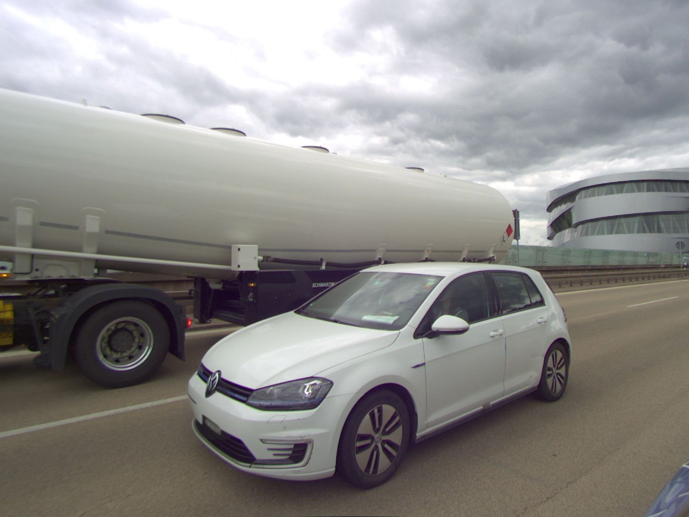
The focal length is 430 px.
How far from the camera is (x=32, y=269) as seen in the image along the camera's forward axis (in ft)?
19.1

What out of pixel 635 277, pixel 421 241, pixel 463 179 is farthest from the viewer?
pixel 635 277

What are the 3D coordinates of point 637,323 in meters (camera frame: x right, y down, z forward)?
(6.70, 1.43, 9.64)

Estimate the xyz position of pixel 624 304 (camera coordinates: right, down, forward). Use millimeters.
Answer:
(8975, 1421, 13515)

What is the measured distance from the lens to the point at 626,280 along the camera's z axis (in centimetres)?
2677

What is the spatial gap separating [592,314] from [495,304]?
27.9 ft

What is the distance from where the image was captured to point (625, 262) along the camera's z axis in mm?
29728

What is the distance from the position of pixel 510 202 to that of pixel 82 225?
9206mm

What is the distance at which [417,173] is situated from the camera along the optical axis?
8.82 meters

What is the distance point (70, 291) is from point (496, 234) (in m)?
8.47

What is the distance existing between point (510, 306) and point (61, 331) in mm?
5562

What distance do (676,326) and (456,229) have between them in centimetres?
525

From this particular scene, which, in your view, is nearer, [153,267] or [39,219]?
[39,219]

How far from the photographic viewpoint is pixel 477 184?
1026 centimetres

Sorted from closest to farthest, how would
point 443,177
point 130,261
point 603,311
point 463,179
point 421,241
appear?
point 130,261
point 421,241
point 443,177
point 463,179
point 603,311

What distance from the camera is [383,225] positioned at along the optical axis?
762 centimetres

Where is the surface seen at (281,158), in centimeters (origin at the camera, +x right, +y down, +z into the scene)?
(-96, -149, 660)

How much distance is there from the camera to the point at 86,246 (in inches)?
208

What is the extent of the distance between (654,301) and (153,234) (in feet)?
52.6

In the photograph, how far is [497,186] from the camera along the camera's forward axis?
10.9 m

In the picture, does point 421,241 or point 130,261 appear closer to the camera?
point 130,261

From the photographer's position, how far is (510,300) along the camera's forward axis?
4.75 metres
